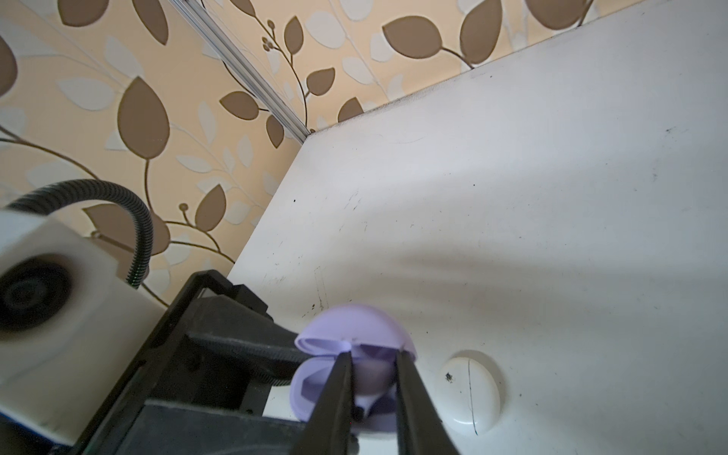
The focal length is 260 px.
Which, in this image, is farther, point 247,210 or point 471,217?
point 247,210

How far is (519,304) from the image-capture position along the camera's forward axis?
0.745ft

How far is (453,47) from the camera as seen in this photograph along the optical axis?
47.7 centimetres

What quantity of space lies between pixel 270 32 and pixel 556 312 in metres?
0.713

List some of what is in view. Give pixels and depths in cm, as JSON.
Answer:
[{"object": "glossy lilac earbud", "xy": [372, 376], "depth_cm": 9.0}]

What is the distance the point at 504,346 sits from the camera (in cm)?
21.7

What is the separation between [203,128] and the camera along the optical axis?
60.4 centimetres

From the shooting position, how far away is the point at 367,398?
88 mm

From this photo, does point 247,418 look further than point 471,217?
No

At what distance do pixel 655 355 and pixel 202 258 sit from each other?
72.7cm

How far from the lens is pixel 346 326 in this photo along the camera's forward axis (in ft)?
0.318

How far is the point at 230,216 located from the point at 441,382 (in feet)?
2.033

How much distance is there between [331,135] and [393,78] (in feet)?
0.667

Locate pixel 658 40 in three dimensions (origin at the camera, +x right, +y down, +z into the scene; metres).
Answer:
(0.324, -0.193, 0.289)

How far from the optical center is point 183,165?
0.572 metres

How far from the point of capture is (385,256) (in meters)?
0.343

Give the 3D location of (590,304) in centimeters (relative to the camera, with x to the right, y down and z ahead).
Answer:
(17.0, 6.1, 20.0)

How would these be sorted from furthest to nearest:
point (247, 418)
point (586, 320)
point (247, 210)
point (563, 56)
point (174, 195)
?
point (247, 210)
point (174, 195)
point (563, 56)
point (586, 320)
point (247, 418)
